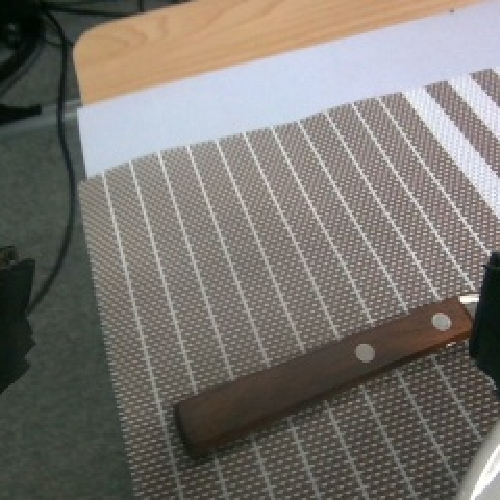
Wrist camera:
Q: The placemat or the handle: which one is farther away from the camera? Return JSON.
A: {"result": "placemat"}
Q: From end to end, how long is the handle in centimetres? A rough figure will do. Return JSON.
A: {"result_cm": 10}
Q: Does the handle measure less than 3 centimetres from side to side? Return JSON.
A: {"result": true}
Q: What is the distance between the handle at 240,405 and the placemat at 278,234, measured point to point in centimetres? A rough figure will do. Return JSON.
A: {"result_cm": 6}
